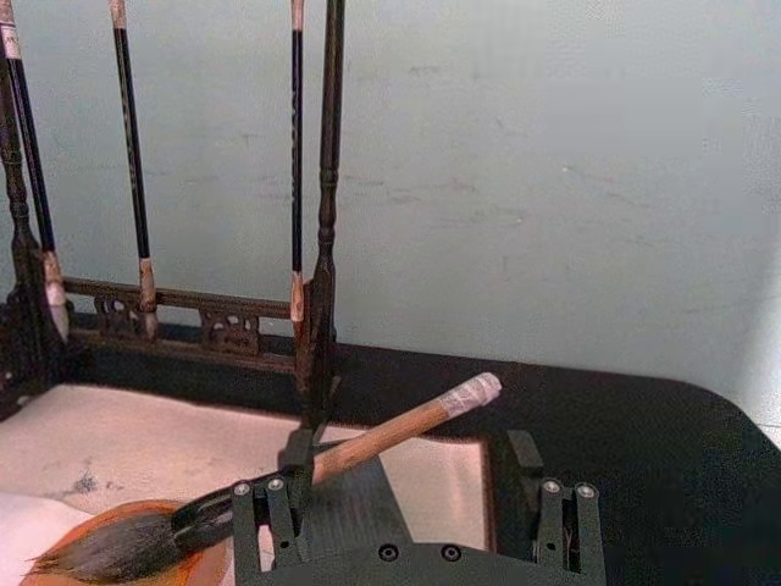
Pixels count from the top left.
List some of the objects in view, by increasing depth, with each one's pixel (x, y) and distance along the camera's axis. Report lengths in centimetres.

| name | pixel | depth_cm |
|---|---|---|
| large calligraphy brush | [128, 549] | 25.1 |
| large calligraphy brush | [297, 294] | 34.6 |
| beige felt mat | [88, 449] | 36.1 |
| large calligraphy brush | [148, 311] | 37.4 |
| large calligraphy brush | [55, 291] | 38.0 |
| dark wooden brush rack | [34, 358] | 41.2 |

